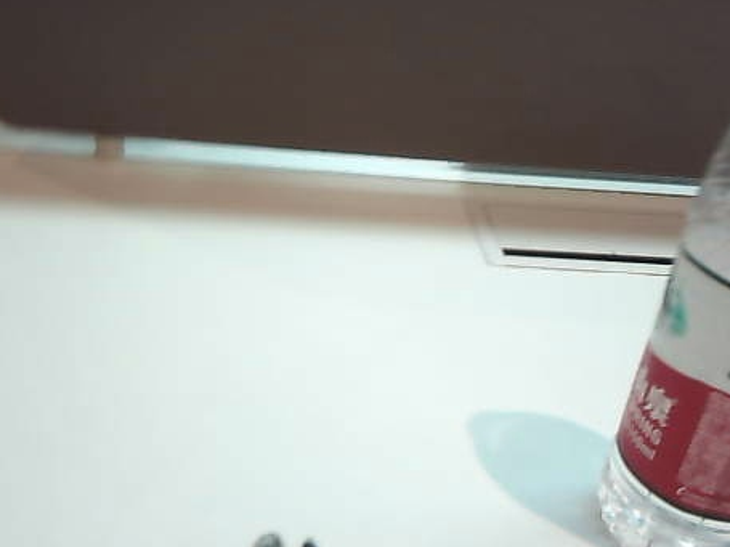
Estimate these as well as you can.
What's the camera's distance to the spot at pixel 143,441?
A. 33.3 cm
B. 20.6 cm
A
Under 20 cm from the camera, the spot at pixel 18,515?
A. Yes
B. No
B
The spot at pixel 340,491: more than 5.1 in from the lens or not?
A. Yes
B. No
A
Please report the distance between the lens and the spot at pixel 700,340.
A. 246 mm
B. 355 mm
A
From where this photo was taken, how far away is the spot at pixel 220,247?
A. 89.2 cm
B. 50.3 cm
B
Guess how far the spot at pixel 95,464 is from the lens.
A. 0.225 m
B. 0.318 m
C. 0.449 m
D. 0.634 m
B
